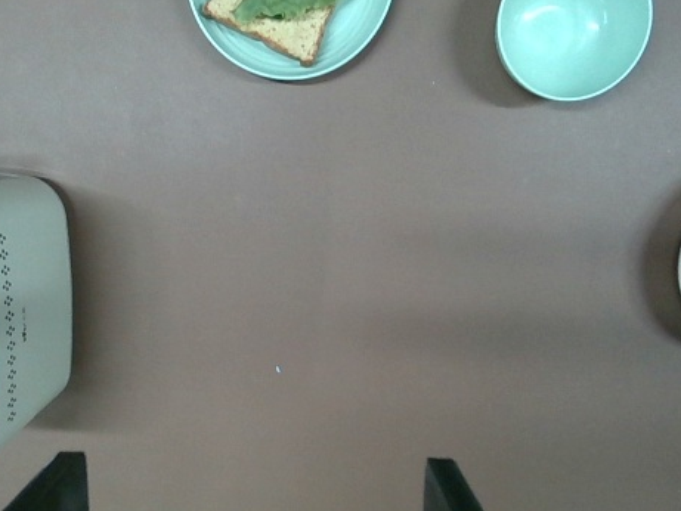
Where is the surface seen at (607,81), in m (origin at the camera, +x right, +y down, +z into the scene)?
(0.245, -0.160, 0.552)

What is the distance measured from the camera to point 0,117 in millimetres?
567

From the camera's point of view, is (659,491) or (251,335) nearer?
(251,335)

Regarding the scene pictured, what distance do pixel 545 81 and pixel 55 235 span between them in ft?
1.634

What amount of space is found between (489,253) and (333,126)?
0.209 meters

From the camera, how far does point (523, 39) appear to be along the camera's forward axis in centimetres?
56.4

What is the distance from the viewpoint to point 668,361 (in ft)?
2.093

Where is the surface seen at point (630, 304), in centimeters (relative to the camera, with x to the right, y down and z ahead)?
(30.3, 5.3, 62.6)

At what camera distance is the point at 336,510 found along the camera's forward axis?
65.4 centimetres

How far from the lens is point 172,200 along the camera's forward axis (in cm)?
58.8

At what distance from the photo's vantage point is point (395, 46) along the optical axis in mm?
573

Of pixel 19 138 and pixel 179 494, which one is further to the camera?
pixel 179 494

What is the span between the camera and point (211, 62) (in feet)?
1.861

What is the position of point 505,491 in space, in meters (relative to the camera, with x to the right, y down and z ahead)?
(0.187, 0.268, 0.657)

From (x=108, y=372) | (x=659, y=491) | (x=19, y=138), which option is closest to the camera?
(x=19, y=138)

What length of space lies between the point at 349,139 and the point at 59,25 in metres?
0.312

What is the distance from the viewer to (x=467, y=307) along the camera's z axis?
619 mm

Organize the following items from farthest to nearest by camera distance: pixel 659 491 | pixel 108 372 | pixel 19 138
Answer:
pixel 659 491 > pixel 108 372 > pixel 19 138

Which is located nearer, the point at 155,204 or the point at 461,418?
the point at 155,204

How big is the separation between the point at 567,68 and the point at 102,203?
483 mm

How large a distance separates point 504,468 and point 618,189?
325 mm

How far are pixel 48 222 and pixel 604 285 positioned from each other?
1.871ft

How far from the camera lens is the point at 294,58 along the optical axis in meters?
0.557
